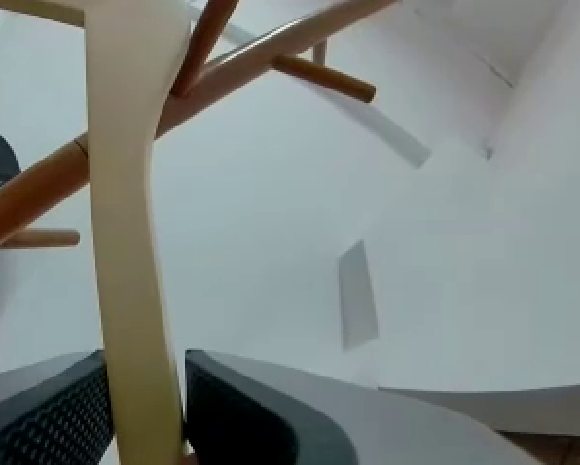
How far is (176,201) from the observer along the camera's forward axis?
29.52 inches

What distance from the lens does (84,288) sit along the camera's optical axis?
2.002 ft

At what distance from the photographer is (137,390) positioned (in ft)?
0.266

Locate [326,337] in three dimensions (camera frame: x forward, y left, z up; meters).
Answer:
(0.719, -0.092, -0.244)

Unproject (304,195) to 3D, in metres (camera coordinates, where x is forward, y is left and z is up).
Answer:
(0.851, -0.042, 0.102)

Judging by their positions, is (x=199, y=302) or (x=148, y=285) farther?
(x=199, y=302)

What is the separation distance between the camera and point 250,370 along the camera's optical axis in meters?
0.089

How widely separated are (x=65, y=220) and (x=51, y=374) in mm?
797

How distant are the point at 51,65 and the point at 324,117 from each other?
113.5cm

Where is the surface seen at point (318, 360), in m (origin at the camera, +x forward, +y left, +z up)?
(0.694, -0.076, -0.292)

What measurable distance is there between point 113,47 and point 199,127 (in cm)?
83.9

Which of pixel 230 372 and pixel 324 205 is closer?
pixel 230 372

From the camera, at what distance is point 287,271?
75.6 cm

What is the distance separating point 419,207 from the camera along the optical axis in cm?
76.4

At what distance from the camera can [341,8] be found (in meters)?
0.295

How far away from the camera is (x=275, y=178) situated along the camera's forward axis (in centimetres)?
85.0

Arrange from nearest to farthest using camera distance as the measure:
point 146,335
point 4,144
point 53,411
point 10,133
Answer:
point 53,411, point 146,335, point 4,144, point 10,133

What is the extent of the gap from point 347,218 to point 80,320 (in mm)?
750

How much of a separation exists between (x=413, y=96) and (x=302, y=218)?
0.658m

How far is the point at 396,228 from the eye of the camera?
71.9 centimetres

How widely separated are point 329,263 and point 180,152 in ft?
1.710

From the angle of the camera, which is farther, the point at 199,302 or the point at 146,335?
the point at 199,302

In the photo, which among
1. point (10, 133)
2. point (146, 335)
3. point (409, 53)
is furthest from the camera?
point (409, 53)
